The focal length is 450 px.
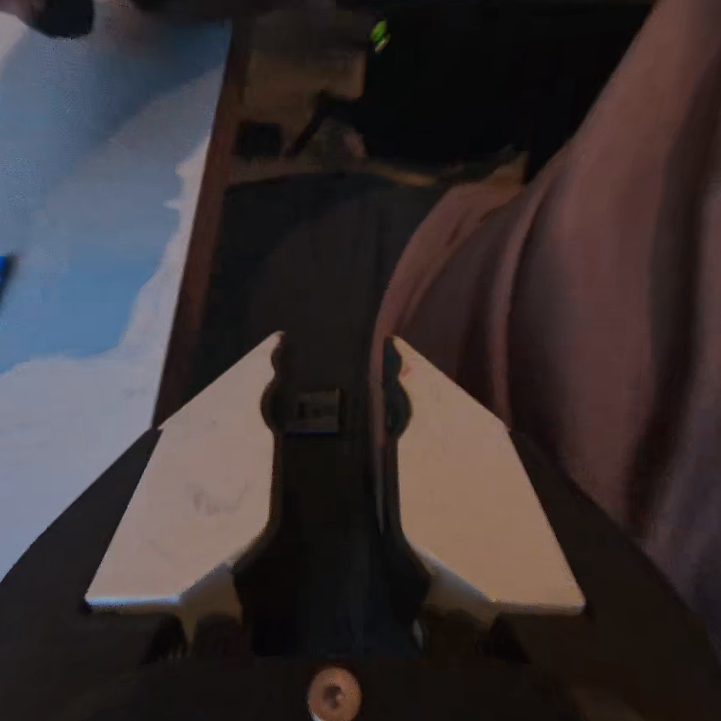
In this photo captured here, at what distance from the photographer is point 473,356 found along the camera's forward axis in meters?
0.172

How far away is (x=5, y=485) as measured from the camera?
5.47 inches

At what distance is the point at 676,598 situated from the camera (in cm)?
6.4

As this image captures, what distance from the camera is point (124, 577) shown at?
0.063 metres

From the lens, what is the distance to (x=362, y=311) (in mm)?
263

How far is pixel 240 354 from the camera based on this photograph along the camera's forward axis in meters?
0.257

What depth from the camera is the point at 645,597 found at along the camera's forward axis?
0.064 metres

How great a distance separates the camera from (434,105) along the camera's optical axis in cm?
83.3

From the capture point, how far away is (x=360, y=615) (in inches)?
8.25

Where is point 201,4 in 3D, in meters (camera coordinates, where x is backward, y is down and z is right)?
(-0.190, -0.144, -0.066)

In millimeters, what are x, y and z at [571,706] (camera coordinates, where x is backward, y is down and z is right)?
(-49, 38, 23)

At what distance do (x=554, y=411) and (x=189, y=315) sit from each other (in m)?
0.134

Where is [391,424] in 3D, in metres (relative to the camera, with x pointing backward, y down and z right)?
(-0.107, 0.016, 0.007)
